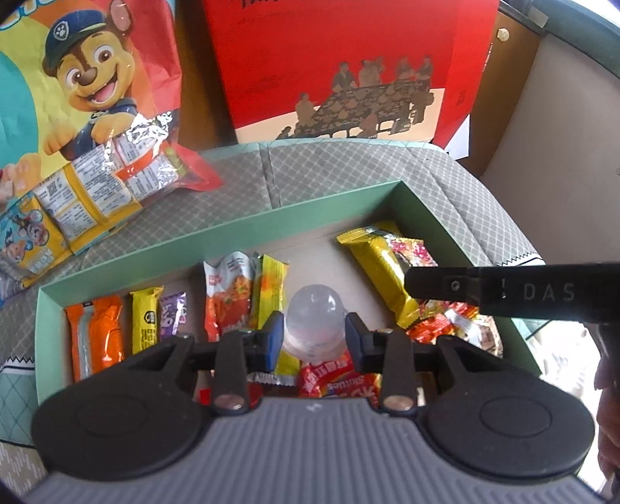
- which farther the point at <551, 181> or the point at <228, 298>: The point at <551, 181>.
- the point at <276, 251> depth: 11.0in.
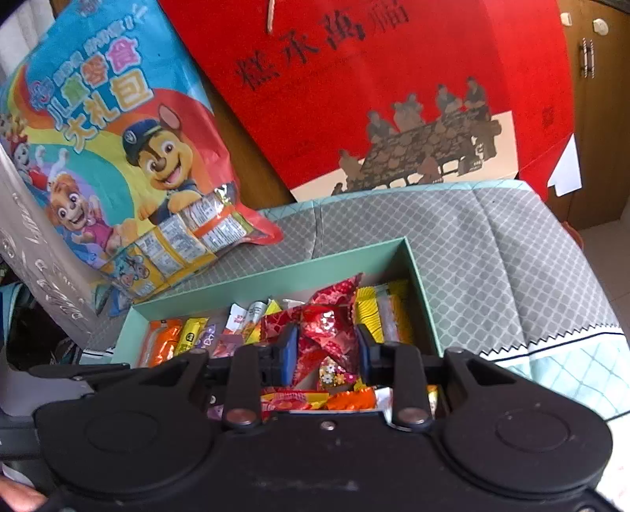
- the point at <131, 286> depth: 16.7in.
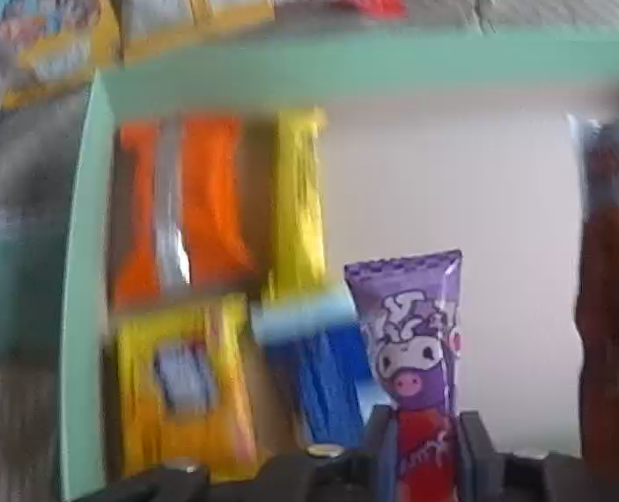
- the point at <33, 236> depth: 13.1in.
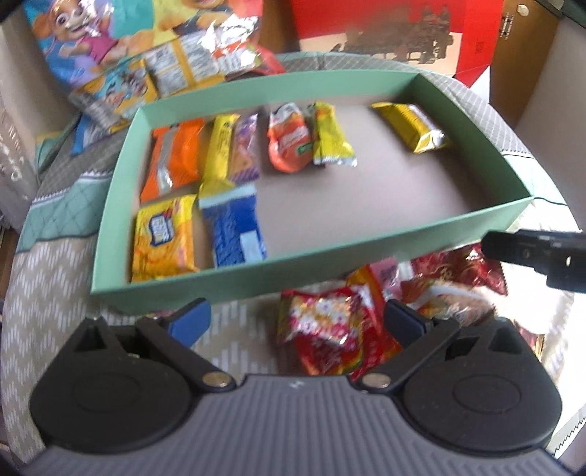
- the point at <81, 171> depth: 11.8in.
